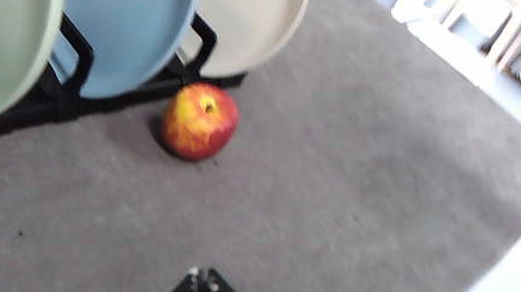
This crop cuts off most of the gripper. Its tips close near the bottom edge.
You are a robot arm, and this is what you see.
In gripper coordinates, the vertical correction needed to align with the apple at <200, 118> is 5 cm down.
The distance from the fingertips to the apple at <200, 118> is 39 cm.
